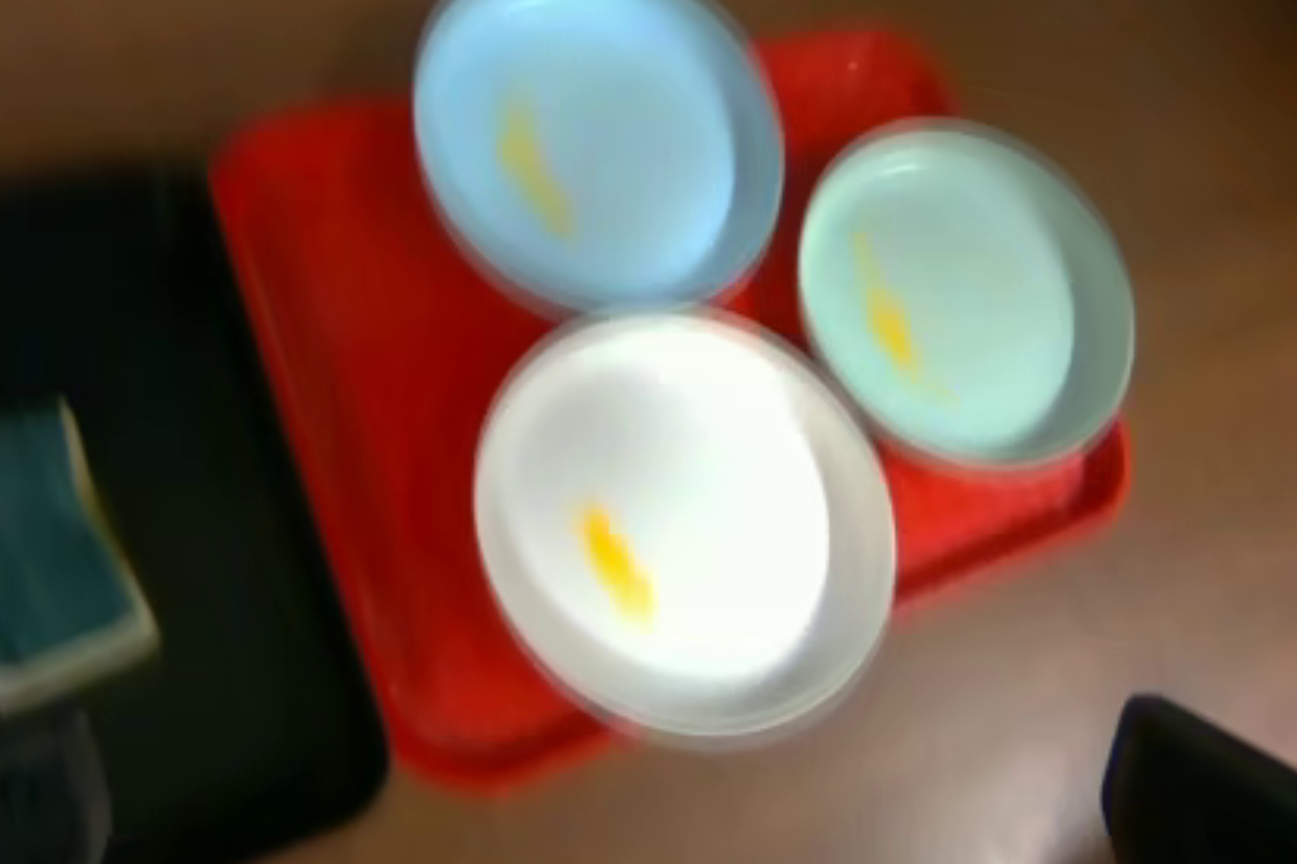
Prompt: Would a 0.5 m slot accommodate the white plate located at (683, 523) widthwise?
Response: Yes

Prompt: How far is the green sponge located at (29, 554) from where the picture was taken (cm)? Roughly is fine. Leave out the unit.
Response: 35

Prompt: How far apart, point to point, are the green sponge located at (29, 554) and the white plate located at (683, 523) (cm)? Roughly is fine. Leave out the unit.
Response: 25

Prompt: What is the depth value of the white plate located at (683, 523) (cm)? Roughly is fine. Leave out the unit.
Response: 45

